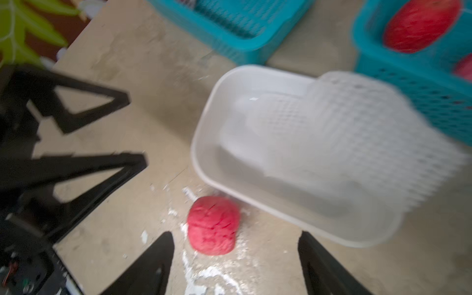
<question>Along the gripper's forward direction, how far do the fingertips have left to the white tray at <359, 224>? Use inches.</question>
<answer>2.9 inches</answer>
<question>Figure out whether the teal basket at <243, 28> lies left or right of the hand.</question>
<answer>Right</answer>
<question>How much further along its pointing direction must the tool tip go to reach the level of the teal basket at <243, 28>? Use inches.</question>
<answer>12.9 inches</answer>
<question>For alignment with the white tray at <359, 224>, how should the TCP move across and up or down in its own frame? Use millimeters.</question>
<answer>143 millimeters right, 73 millimeters down</answer>
